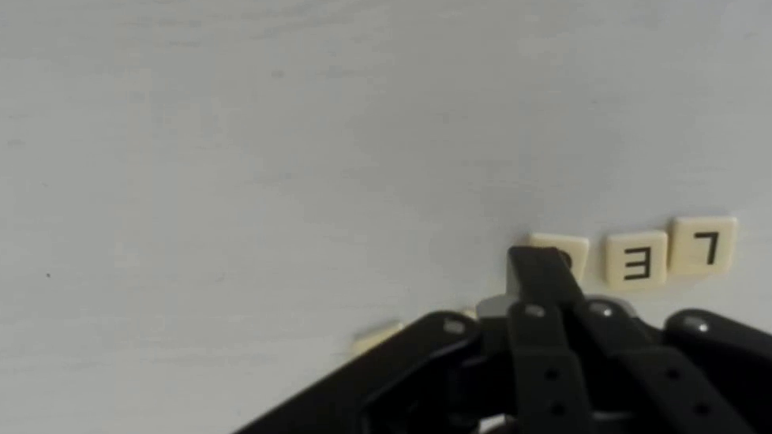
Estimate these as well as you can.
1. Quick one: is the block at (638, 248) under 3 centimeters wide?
Yes.
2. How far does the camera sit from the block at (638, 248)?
18.2 centimeters.
